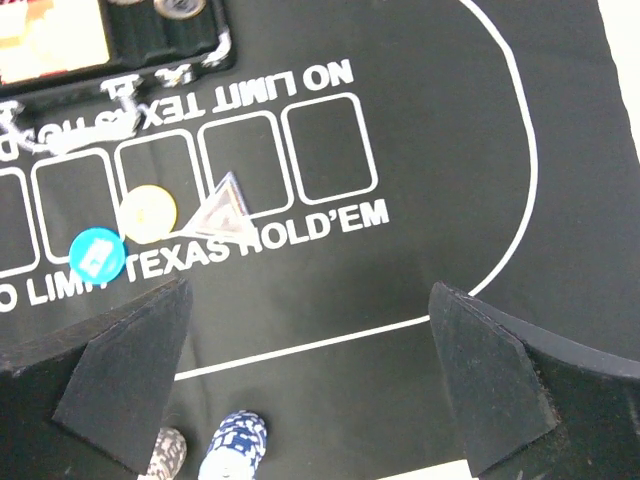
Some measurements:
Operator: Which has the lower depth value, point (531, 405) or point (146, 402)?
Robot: point (531, 405)
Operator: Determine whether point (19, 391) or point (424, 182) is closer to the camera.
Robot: point (19, 391)
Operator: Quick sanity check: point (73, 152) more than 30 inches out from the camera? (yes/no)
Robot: no
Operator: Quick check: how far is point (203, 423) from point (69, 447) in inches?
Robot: about 12.1 inches
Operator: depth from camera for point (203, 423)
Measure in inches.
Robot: about 13.8 inches
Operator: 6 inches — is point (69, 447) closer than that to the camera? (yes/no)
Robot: yes
